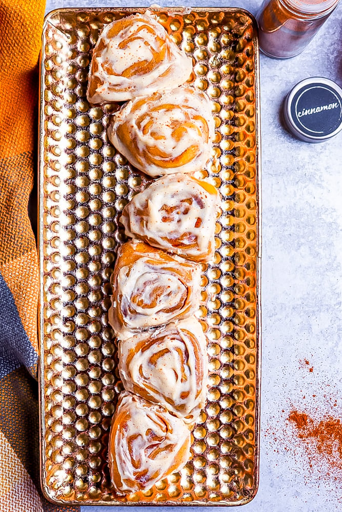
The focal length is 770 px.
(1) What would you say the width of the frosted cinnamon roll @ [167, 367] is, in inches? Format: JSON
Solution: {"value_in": 2.9}
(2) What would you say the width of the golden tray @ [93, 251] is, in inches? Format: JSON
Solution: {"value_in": 6.8}
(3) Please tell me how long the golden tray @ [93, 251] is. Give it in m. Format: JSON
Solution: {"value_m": 0.394}
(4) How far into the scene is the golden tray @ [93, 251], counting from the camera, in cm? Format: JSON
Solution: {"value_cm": 61.5}
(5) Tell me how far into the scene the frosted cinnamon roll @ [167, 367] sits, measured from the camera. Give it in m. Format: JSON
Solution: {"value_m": 0.580}
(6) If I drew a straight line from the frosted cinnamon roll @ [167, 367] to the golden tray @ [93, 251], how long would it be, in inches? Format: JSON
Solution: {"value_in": 4.4}
